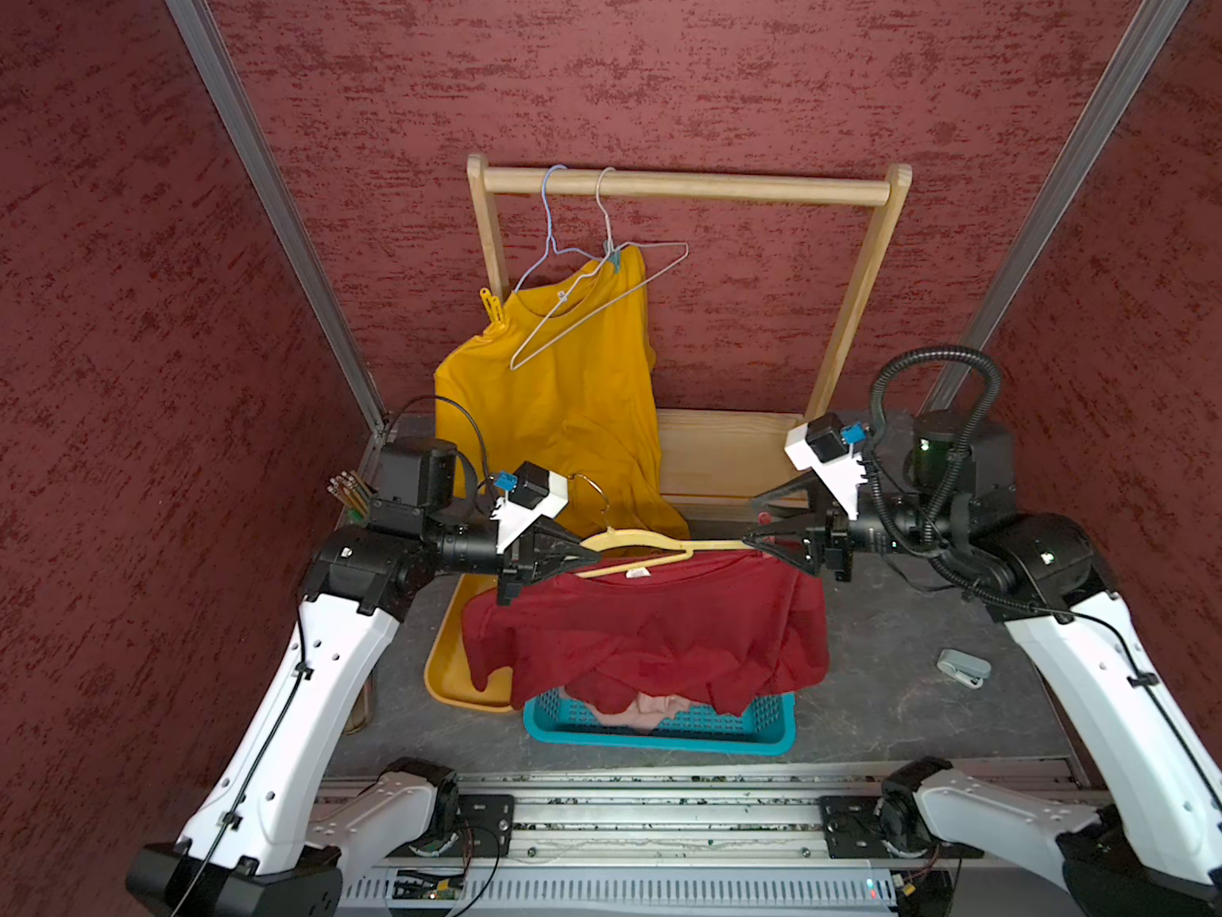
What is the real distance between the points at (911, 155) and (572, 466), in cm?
71.8
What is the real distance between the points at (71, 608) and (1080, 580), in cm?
90.7
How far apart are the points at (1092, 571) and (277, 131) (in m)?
1.098
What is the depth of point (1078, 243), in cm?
86.4
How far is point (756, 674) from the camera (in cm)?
77.7
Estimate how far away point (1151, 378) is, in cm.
74.0
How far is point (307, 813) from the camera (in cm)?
41.3
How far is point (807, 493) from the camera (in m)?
0.569
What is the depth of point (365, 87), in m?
0.784
